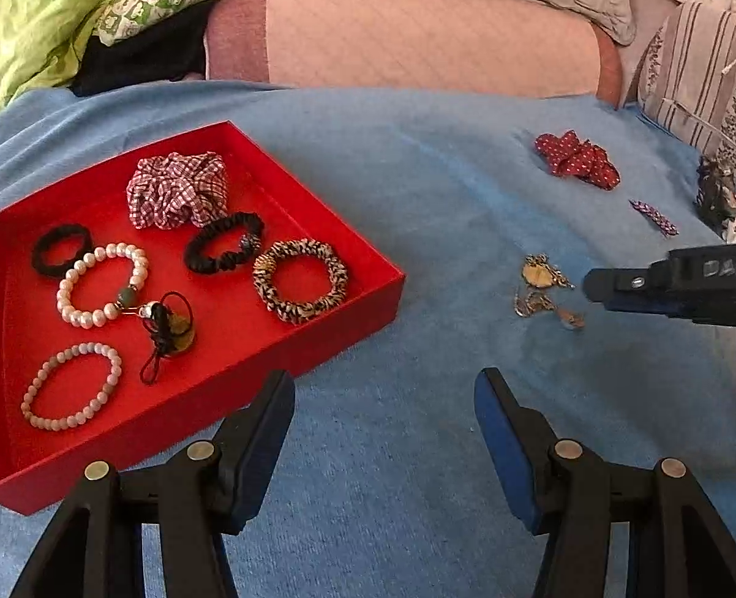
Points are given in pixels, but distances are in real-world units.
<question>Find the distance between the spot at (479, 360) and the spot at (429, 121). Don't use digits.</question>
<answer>three hundred twenty millimetres</answer>
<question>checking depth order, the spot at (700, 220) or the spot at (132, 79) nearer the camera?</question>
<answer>the spot at (700, 220)</answer>
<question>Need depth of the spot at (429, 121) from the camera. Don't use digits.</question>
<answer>four hundred four millimetres</answer>
